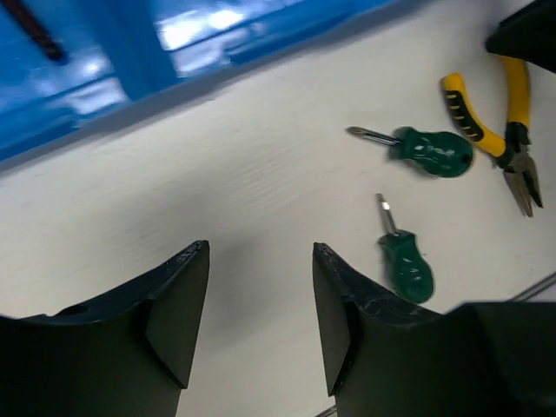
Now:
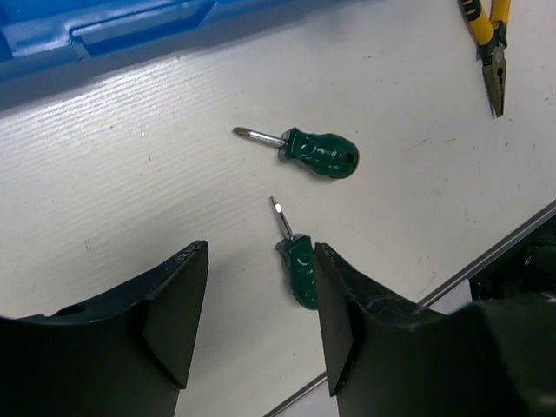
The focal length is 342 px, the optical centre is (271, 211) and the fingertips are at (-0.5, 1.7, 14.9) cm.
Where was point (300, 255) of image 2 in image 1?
[406, 253]
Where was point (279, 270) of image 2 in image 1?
[379, 264]
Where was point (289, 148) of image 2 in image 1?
[403, 147]
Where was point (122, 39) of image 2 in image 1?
[261, 50]
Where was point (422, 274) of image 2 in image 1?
[520, 271]
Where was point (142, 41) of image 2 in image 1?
[276, 48]
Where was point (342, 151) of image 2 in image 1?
[458, 151]
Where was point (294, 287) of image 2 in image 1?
[396, 281]
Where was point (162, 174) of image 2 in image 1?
[279, 172]
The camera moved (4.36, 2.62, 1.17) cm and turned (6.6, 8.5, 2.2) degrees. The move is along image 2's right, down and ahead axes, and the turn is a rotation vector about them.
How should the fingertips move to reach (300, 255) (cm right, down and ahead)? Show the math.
In image 1: (406, 253)
Lens distortion: small
Without the rotation = (406, 253) rotated by (-6.6, -8.5, -2.2) degrees = (354, 287)
Parallax in x = 354 - 300 = 54 px
Pixels from centre = 354 - 271 = 83 px
Depth = (focal length * move right - pixels from centre * move ahead) / parallax = (342 * 4.36 - 83 * 1.17) / 54 = (1491.12 - 97.11) / 54 = 1394.01 / 54 = 25.8 cm
Right of the camera = (x - centre x) * depth / focal length = (300 - 271) * 25.8 / 342 = 2.2 cm
Down from the camera = (y - centre y) * depth / focal length = (255 - 211) * 25.8 / 342 = 3.3 cm
Offset = (right, down, depth) - fingertips = (2.2, 3.3, 25.8) - (-0.5, 1.7, 14.9) = (2.7, 1.6, 10.9) cm
Between the fingers? no
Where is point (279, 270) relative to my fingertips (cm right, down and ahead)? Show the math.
In image 1: (379, 264)
Lens distortion: small
Without the rotation = (379, 264) rotated by (-6.6, -8.5, -2.2) degrees = (330, 299)
Parallax in x = 330 - 279 = 51 px
Pixels from centre = 330 - 271 = 59 px
Depth = (focal length * move right - pixels from centre * move ahead) / parallax = (342 * 4.36 - 59 * 1.17) / 51 = (1491.12 - 69.03) / 51 = 1422.09 / 51 = 27.9 cm
Right of the camera = (x - centre x) * depth / focal length = (279 - 271) * 27.9 / 342 = 0.7 cm
Down from the camera = (y - centre y) * depth / focal length = (270 - 211) * 27.9 / 342 = 4.8 cm
Offset = (right, down, depth) - fingertips = (0.7, 4.8, 27.9) - (-0.5, 1.7, 14.9) = (1.2, 3.1, 13.0) cm
Between the fingers? no
